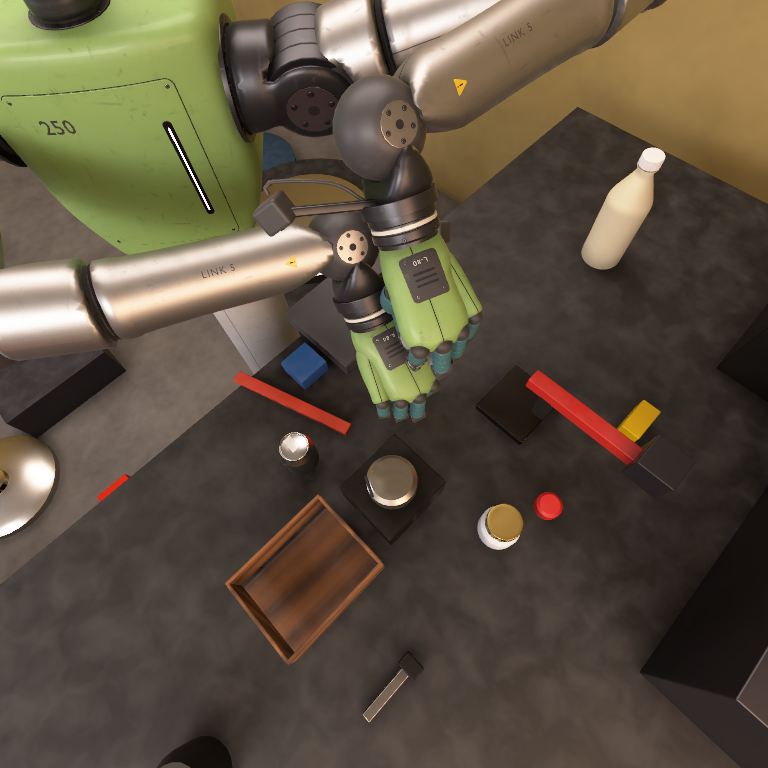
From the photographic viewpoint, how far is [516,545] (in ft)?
2.23

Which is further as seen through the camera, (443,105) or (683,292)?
(683,292)

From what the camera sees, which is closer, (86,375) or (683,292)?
(683,292)

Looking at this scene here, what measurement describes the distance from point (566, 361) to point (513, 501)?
0.26 metres

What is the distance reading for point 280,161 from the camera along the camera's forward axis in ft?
7.26

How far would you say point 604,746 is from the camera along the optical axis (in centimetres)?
57.5

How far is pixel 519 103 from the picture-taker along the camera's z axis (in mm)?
1553

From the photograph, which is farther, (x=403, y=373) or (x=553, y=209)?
(x=553, y=209)

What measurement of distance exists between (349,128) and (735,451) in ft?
2.40

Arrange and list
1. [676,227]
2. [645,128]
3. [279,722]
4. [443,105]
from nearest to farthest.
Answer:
1. [443,105]
2. [279,722]
3. [676,227]
4. [645,128]

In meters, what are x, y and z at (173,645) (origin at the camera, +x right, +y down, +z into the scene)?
(-0.287, 0.356, 0.645)

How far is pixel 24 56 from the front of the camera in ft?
1.48

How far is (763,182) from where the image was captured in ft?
3.93

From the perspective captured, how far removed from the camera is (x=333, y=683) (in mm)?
617

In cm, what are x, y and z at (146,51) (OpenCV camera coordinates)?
(-23.0, -32.1, 45.8)

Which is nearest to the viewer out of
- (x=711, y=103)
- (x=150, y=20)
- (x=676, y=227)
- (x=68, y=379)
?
(x=150, y=20)

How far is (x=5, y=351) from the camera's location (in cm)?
38.8

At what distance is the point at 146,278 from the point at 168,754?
544 mm

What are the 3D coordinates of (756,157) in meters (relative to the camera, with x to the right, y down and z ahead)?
(0.921, -0.560, 1.172)

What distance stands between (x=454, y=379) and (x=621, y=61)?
108.2cm

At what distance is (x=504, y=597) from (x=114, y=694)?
53.4cm

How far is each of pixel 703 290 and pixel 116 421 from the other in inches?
71.50

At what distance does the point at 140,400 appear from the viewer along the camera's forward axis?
1.77 m
